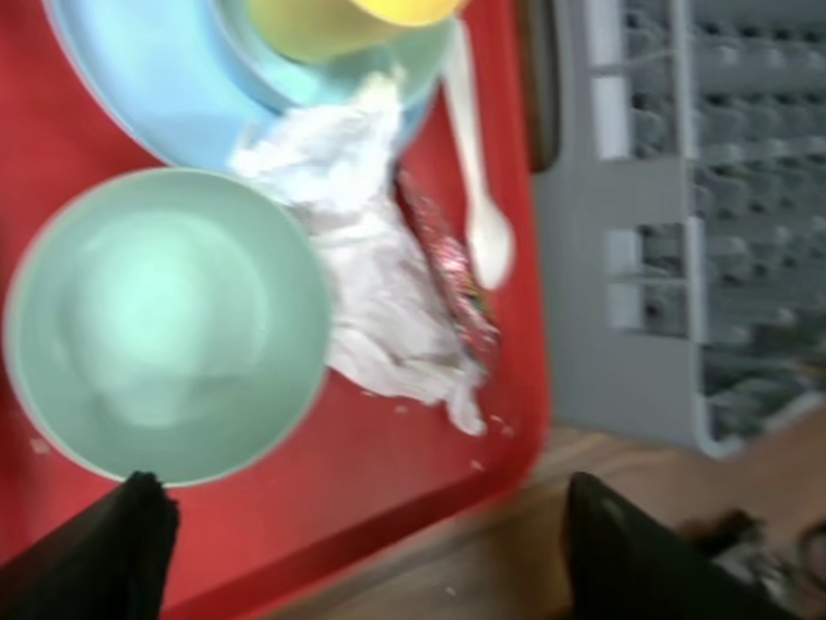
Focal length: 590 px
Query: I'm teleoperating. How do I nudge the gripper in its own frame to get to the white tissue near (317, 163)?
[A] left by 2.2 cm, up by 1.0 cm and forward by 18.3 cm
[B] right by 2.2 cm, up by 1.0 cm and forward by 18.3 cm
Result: [A] left by 2.2 cm, up by 1.0 cm and forward by 18.3 cm
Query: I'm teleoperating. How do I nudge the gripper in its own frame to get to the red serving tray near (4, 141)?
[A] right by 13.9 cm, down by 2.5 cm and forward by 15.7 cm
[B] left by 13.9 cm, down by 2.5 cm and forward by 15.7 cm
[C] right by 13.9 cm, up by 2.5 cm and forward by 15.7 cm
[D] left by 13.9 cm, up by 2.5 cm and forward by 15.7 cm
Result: [D] left by 13.9 cm, up by 2.5 cm and forward by 15.7 cm
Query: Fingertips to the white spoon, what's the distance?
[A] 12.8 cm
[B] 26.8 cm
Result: [B] 26.8 cm
